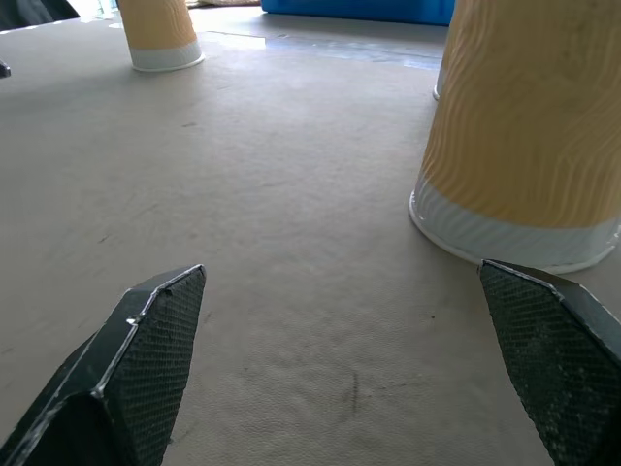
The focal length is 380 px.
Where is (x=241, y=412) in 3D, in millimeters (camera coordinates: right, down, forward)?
(-18, 50, 106)

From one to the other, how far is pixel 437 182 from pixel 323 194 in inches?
2.26

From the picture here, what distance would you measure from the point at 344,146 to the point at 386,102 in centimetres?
7.2

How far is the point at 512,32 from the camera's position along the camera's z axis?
0.348 ft

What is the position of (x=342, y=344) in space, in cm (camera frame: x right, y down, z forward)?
(1.1, 3.5, 12.1)

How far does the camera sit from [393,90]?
0.287m

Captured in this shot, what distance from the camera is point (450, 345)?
11.9 centimetres

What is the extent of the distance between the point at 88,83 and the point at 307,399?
1.174 ft

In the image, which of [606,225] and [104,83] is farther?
[104,83]

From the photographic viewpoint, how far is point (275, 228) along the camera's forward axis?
168 mm

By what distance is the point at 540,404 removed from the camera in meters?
0.074

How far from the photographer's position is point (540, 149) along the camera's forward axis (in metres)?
0.116

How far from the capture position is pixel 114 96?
0.312m

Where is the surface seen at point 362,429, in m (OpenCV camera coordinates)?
(0.015, 0.052, 0.101)

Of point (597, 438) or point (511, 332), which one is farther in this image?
point (511, 332)

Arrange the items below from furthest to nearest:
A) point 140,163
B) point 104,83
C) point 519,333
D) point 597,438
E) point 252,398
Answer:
point 104,83, point 140,163, point 252,398, point 519,333, point 597,438

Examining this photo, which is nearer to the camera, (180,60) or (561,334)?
(561,334)

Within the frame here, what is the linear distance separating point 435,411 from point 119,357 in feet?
0.272

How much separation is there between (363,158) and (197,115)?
0.128m

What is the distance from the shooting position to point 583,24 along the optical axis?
9.7cm

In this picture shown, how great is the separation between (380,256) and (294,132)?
11.9 centimetres

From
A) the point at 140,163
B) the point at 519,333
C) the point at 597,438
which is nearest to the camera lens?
the point at 597,438

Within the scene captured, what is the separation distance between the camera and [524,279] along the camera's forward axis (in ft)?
0.266
